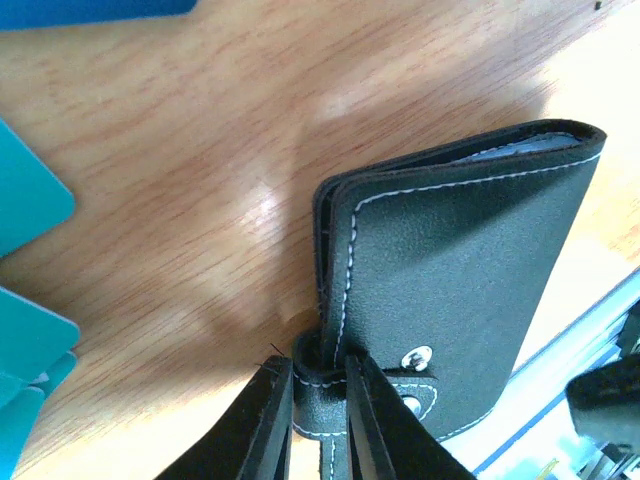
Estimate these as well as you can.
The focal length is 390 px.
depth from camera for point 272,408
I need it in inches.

2.7 inches

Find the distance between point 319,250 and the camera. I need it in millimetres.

79 millimetres

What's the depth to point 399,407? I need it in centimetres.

6.6 centimetres

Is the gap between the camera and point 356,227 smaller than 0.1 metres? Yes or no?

Yes

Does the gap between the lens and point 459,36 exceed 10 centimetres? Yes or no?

No

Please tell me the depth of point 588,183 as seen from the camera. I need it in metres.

0.095 metres

